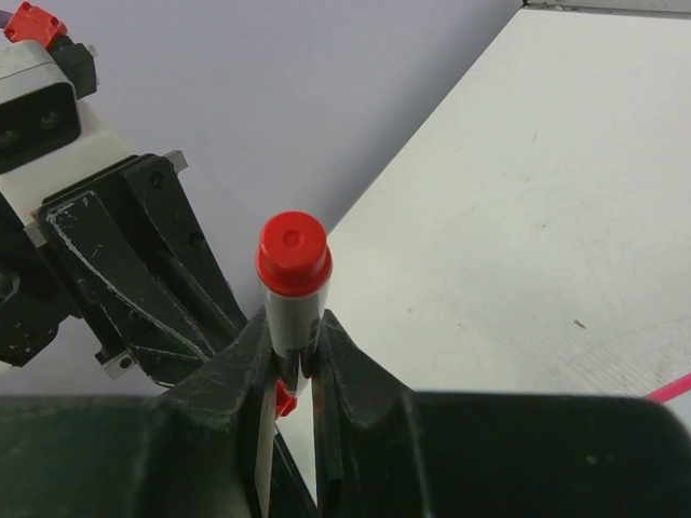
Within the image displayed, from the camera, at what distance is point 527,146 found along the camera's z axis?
614mm

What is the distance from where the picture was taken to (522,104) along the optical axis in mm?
653

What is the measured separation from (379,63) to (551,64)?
23.9 cm

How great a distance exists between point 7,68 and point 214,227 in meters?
0.566

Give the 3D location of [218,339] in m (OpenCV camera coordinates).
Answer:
(-0.055, 0.035, 0.199)

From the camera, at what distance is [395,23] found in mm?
706

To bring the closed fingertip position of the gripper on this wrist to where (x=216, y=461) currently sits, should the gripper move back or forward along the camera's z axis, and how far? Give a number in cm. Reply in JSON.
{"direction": "back", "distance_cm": 10.1}

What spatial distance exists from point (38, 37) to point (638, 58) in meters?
0.631

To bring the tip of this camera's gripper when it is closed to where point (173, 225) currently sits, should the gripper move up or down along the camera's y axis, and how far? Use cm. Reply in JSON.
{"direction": "up", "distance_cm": 3.3}

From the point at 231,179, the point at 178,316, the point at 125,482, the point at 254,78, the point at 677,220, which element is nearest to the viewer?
the point at 125,482

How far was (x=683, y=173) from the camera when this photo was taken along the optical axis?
0.483 meters

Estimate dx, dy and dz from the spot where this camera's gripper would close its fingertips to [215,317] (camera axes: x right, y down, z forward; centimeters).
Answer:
(-4.1, 0.8, 5.2)

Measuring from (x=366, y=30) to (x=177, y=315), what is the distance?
0.620m

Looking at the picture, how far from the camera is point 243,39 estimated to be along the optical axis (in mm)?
611

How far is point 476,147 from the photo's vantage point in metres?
0.665

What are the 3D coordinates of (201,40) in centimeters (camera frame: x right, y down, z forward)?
(-18.6, -28.2, 58.6)

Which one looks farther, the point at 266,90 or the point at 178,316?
the point at 266,90

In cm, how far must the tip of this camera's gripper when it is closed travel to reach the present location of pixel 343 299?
53.4

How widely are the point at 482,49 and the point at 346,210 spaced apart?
0.352 m

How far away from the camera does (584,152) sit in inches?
22.07

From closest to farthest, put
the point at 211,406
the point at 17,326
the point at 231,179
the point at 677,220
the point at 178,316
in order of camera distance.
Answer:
the point at 211,406, the point at 178,316, the point at 17,326, the point at 677,220, the point at 231,179

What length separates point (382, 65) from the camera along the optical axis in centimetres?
72.8

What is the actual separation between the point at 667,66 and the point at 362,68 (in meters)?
0.379

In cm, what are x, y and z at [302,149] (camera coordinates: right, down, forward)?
(-6.8, -17.1, 73.0)

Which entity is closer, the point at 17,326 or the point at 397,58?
the point at 17,326

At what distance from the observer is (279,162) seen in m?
0.720

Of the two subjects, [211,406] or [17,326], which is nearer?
[211,406]
